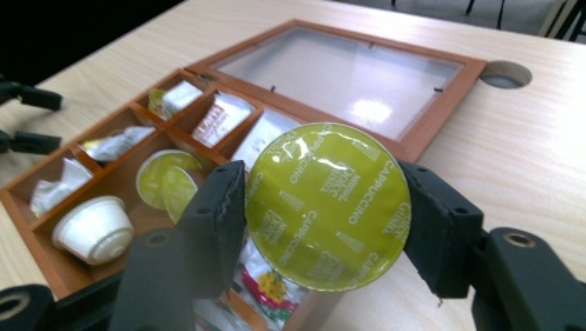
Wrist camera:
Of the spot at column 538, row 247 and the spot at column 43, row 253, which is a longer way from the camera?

The spot at column 43, row 253.

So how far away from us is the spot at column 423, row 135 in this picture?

22.0 cm.

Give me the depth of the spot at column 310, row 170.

8.7 cm.

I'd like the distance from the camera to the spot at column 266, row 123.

24.7 cm.

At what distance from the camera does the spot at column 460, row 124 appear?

27.8 cm.

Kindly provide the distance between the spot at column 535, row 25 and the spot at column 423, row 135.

165.0 cm.

